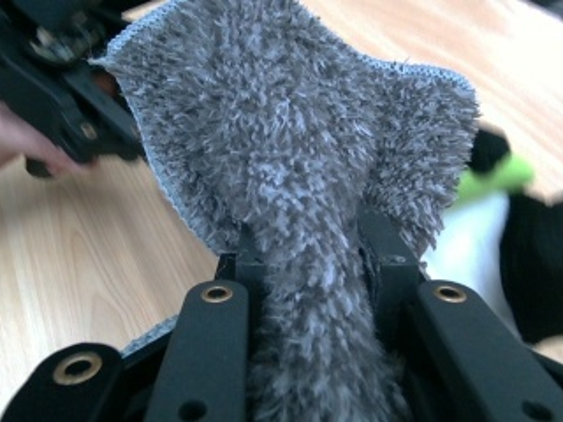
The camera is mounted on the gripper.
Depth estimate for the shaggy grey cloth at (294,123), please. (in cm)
Maybe 9.6 cm.
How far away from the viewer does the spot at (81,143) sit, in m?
It's about 0.171 m away.
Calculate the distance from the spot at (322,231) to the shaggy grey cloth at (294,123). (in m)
Straight line: 0.031 m.
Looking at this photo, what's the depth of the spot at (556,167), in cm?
Somewhere near 27.6 cm.
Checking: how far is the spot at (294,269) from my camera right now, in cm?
The spot at (294,269) sits about 7.7 cm away.
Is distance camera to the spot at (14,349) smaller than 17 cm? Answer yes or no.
No.
